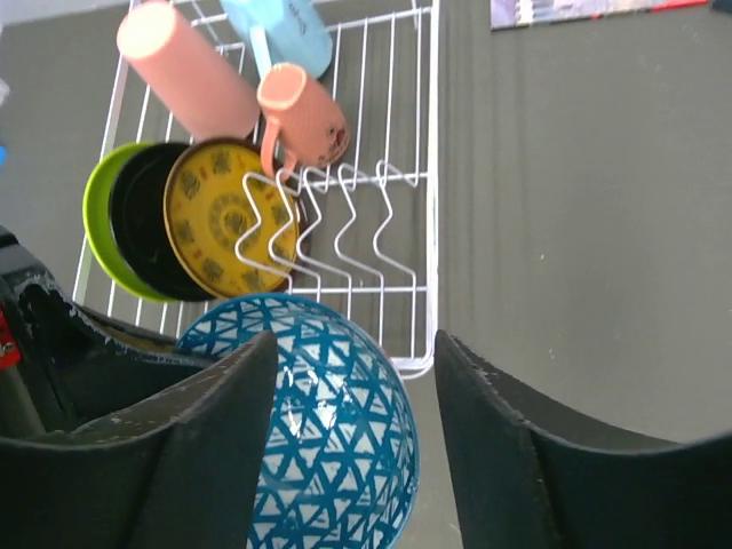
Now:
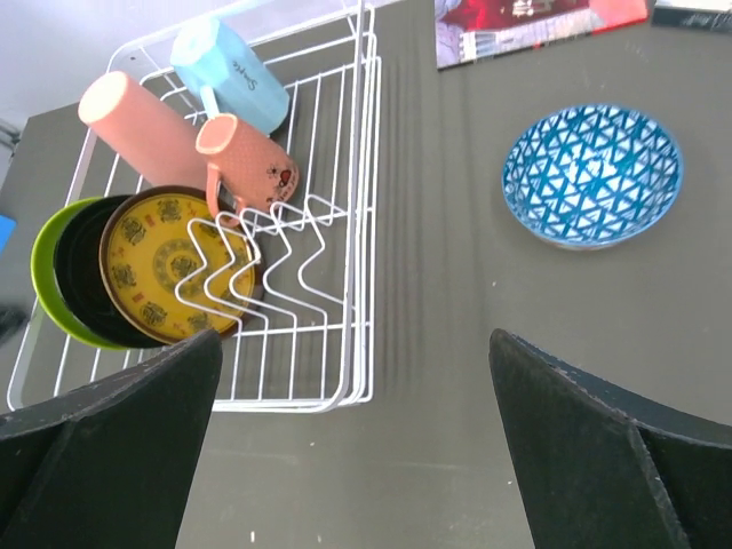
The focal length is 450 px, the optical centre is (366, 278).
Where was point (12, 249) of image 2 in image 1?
[7, 182]
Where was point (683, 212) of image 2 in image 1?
[722, 202]
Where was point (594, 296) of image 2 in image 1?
[635, 275]
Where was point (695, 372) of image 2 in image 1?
[719, 347]
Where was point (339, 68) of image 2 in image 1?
[387, 15]
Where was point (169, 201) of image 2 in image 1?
[221, 153]
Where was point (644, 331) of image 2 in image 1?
[678, 309]
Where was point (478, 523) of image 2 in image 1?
hidden
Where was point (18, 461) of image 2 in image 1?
on the gripper
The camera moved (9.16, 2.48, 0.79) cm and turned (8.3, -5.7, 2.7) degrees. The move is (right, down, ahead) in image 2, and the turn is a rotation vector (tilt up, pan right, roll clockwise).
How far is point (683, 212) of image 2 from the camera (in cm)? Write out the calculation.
Same point in image 1: (722, 202)
Lens distortion: small
Corrected for the turn = (722, 202) rotated by (-8.3, 5.7, -2.7) degrees = (791, 245)
Parallax in x = 791 - 683 = 108 px
Pixels from centre = 791 - 366 = 425 px
Depth = (focal length * move right - pixels from centre * move ahead) / parallax = (450 * 9.16 - 425 * 0.79) / 108 = (4122 - 335.75) / 108 = 3786.25 / 108 = 35.1 cm
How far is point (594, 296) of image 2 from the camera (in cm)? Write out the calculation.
Same point in image 1: (635, 275)
Lens distortion: small
Corrected for the turn = (635, 275) rotated by (-8.3, 5.7, -2.7) degrees = (703, 328)
Parallax in x = 703 - 594 = 109 px
Pixels from centre = 703 - 366 = 337 px
Depth = (focal length * move right - pixels from centre * move ahead) / parallax = (450 * 9.16 - 337 * 0.79) / 109 = (4122 - 266.23) / 109 = 3855.77 / 109 = 35.4 cm
